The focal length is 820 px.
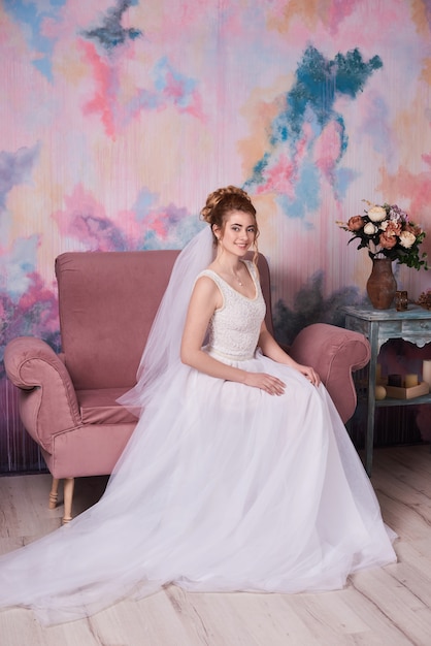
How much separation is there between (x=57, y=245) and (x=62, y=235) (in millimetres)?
53

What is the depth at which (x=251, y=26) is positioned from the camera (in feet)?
13.9

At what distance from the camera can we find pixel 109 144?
161 inches

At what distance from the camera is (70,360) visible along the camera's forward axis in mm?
3822

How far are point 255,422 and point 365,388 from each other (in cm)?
136

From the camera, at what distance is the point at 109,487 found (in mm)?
3160

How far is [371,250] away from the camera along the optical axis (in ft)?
15.1

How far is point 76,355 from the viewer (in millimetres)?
3824

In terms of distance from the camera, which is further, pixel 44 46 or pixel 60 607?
pixel 44 46

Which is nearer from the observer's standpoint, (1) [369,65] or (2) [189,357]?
(2) [189,357]

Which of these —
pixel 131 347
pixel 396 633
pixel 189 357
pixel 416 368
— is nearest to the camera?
pixel 396 633

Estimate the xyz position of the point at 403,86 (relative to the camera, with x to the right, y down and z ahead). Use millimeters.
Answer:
(1043, -1312, 4523)

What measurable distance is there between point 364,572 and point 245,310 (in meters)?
1.12

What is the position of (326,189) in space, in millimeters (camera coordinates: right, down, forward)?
(608, -732, 4473)

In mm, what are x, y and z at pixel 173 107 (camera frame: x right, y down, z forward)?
(-213, -1098, 4168)

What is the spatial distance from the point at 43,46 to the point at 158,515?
92.1 inches

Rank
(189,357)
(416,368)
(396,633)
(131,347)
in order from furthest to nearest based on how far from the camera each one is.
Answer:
(416,368) → (131,347) → (189,357) → (396,633)

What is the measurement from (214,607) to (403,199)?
9.01 ft

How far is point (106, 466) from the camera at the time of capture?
3373mm

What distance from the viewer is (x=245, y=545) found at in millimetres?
2955

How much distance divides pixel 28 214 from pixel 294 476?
6.30 ft

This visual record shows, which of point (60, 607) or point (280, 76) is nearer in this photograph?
point (60, 607)

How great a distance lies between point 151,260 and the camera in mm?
3967
